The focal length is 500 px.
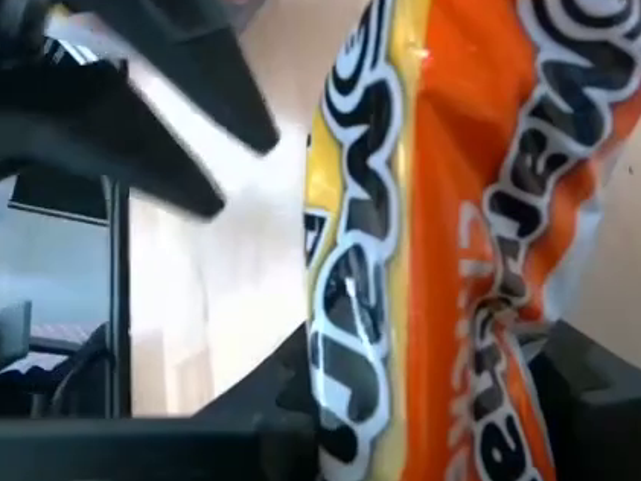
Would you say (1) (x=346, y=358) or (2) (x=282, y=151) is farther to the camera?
(2) (x=282, y=151)

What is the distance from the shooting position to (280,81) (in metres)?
0.24

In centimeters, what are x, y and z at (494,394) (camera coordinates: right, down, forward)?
(2.2, 1.9, 6.1)

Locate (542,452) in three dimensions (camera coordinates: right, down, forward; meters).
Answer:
(0.028, 0.027, 0.062)

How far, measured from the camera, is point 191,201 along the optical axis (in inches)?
5.94

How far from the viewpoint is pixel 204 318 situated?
252 mm

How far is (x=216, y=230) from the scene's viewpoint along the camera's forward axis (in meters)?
0.26

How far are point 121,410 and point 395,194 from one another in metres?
0.30

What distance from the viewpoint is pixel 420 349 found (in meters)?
0.05

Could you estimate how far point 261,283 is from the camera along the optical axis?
0.723 ft

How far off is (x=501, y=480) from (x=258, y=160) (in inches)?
7.81

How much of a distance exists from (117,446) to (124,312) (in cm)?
32.1

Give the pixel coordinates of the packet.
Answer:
[484,343]

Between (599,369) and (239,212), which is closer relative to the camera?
(599,369)

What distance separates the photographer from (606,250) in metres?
0.11

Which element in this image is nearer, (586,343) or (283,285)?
(586,343)

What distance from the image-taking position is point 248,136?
13.1 cm

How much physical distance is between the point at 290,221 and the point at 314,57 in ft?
0.24
